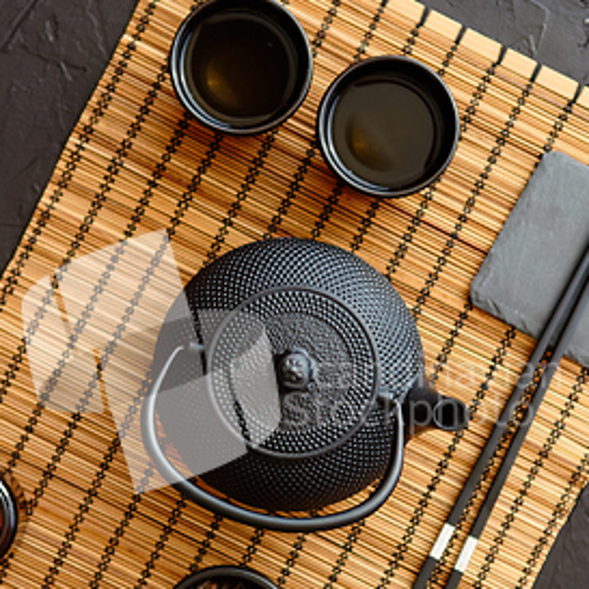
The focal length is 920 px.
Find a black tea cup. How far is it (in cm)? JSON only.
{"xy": [240, 63], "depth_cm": 48.9}
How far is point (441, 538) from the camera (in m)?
0.50
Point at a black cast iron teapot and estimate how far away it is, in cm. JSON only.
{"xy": [290, 387], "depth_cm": 37.6}
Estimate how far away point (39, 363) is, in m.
0.51
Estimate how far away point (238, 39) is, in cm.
48.7
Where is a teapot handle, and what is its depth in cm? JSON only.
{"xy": [266, 516], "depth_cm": 37.2}
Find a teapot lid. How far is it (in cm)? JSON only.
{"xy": [292, 370], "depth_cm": 37.3}
